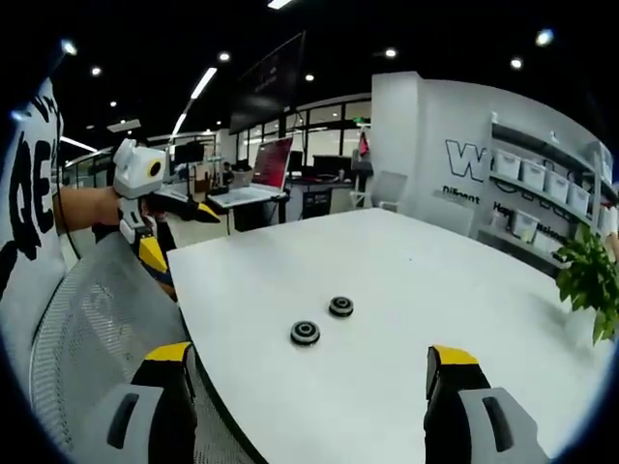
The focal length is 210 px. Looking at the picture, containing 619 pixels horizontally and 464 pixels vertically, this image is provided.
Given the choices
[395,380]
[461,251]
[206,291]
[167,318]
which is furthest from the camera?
[461,251]

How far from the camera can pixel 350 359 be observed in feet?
0.84

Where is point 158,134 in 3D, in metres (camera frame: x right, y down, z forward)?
(-4.003, -2.931, 3.622)

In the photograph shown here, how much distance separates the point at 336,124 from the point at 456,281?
12.992ft

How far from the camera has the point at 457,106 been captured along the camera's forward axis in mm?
1542

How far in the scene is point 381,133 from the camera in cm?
219.5

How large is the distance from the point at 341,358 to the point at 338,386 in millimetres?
48

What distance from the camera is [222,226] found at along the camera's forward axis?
298.2 cm

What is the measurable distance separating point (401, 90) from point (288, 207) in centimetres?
205.9

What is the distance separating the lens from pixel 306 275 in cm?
46.0

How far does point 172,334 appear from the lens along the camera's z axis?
9.96 inches

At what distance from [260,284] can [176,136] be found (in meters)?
5.75

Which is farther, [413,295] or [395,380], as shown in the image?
[413,295]

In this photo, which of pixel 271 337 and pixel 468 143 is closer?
pixel 271 337

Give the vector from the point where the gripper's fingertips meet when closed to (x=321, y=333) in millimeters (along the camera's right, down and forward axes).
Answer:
(12, 74, 176)

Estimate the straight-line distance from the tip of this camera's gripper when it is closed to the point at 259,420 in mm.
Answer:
150

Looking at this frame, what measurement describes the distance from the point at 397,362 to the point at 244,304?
10.92 inches

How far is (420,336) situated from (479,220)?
2458 millimetres

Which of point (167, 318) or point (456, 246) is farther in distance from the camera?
point (456, 246)

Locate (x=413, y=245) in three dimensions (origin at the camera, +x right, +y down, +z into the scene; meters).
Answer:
(0.374, -0.007, 0.687)

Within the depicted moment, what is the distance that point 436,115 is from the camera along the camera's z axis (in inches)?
69.20

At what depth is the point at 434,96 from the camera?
166.3 cm

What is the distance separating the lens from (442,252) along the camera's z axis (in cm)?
64.1

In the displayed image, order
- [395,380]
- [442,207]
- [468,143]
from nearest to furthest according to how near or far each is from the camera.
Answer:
[395,380] < [442,207] < [468,143]

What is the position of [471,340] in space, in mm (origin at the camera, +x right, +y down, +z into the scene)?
(297, 174, 264)

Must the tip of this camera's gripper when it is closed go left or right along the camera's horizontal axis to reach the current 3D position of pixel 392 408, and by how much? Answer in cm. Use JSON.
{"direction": "right", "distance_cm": 9.5}

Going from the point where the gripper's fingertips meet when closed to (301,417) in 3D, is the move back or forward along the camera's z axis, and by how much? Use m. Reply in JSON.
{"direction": "forward", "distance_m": 0.046}
